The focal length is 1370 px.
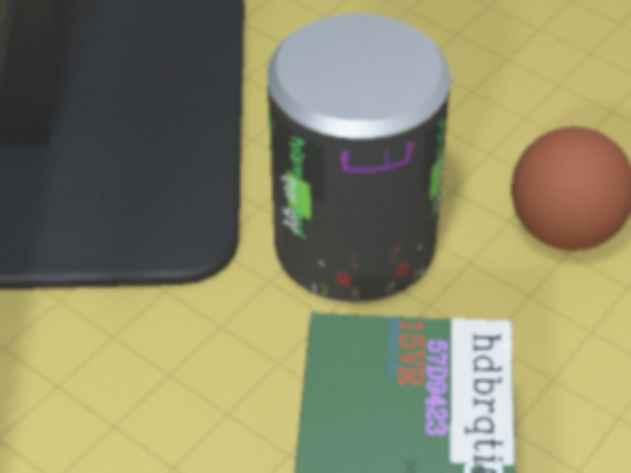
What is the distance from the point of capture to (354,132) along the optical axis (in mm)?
523

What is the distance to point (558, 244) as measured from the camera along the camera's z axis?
600 mm

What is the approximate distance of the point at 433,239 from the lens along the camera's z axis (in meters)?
0.60

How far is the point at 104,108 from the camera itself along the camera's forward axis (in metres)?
0.67

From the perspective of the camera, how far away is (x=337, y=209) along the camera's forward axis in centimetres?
55.5

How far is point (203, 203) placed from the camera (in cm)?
63.2

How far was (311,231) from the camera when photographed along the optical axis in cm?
57.2

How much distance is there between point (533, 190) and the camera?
592 millimetres

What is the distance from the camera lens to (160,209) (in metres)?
0.63

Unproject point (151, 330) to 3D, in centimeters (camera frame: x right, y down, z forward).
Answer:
(-7.0, 4.0, 59.6)

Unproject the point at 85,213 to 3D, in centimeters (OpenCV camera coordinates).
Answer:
(-10.4, -1.0, 62.8)
